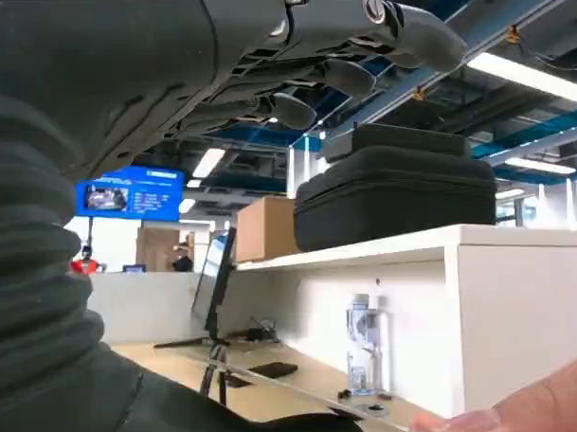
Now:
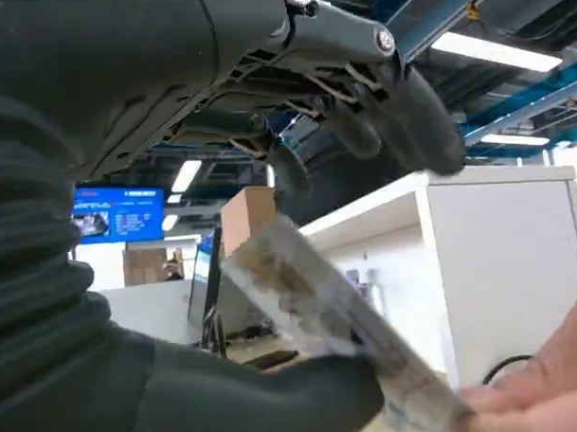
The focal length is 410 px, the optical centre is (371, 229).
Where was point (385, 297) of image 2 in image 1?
[393, 327]
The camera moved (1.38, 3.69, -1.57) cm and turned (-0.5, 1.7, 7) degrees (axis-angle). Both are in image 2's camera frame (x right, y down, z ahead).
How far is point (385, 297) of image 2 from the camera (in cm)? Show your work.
In image 1: (393, 327)
Lens distortion: small
Corrected for the turn = (393, 327) rotated by (0.5, -1.7, -7) degrees = (392, 320)
Disparity in y = 320 - 297 = 23 px
Pixels from centre = 320 - 229 = 91 px
Depth = (focal length * move down - pixels from centre * move ahead) / disparity = (410 * 3.69 - 91 * (-1.57)) / 23 = (1512.9 - (-142.87)) / 23 = 1655.77 / 23 = 72.0 cm
